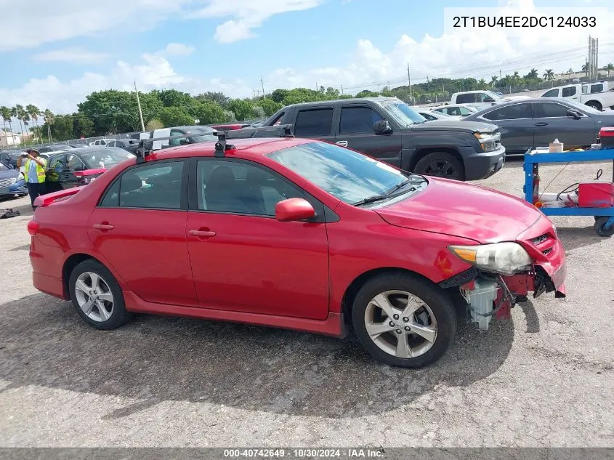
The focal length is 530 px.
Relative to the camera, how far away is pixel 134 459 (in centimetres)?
308

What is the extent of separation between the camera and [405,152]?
914cm

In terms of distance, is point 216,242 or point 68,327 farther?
point 68,327

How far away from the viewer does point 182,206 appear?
4.34 metres

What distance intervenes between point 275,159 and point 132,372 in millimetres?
1997

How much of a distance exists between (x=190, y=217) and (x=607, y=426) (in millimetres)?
3132

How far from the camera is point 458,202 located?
402 centimetres

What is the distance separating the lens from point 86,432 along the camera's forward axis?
3.41 meters

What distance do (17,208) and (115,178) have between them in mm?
12378

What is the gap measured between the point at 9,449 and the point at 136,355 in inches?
48.6

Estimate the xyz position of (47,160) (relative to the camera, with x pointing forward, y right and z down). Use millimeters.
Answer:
(13695, -6670, -1794)

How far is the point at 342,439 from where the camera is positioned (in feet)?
10.0

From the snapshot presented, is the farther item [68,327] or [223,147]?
[68,327]

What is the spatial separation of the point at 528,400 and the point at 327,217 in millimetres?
1724

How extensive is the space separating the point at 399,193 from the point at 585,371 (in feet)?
5.93

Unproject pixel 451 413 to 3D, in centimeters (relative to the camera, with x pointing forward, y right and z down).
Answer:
(318, 86, 110)

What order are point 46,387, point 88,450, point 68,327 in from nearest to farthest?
point 88,450 < point 46,387 < point 68,327

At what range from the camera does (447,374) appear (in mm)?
3598

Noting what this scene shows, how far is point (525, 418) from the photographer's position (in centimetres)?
307

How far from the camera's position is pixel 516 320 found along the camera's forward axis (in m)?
4.27

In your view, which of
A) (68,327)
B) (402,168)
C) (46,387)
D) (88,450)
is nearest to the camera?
(88,450)

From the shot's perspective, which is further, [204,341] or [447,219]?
[204,341]

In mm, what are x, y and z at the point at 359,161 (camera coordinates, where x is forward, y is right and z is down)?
(4746, 466, -609)
